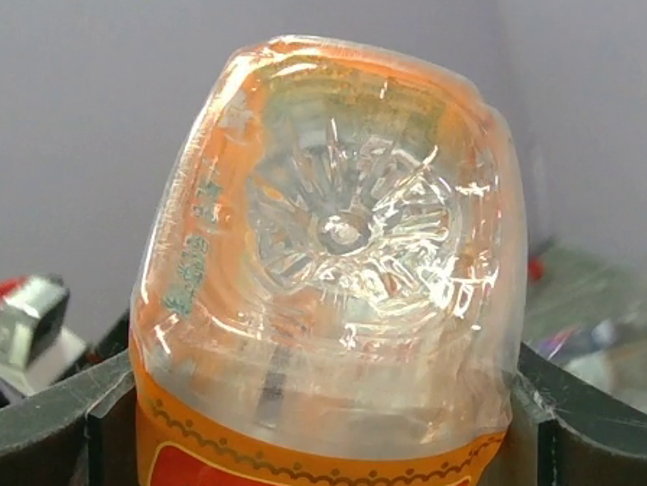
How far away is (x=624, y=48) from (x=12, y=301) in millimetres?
722

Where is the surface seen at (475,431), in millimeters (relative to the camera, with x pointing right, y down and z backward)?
(23, 29, -94)

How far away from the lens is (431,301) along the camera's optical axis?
0.346 ft

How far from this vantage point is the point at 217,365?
9.1cm

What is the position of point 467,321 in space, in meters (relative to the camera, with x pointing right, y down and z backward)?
(0.024, 0.013, -0.104)

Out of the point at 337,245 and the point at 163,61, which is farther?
the point at 163,61

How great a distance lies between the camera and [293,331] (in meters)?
0.10

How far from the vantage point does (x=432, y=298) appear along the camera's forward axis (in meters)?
0.11

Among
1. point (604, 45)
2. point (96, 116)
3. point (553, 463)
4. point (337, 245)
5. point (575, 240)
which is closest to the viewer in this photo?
point (553, 463)

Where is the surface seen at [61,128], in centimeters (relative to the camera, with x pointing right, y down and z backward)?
(-28.2, -12.4, -69.3)

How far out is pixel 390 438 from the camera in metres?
0.09

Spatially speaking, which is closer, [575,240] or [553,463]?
[553,463]

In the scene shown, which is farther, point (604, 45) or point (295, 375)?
point (604, 45)

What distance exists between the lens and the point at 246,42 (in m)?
0.75

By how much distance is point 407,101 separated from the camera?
123 millimetres

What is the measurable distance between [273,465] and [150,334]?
0.03 meters

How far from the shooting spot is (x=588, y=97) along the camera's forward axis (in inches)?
33.28

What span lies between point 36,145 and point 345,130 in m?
0.65

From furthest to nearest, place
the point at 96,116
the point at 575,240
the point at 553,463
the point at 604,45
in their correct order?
the point at 575,240 → the point at 604,45 → the point at 96,116 → the point at 553,463

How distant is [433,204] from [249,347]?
4.5cm

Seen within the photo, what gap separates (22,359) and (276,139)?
309mm

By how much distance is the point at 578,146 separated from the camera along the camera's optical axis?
91.1 centimetres

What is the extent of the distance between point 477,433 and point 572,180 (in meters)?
0.95
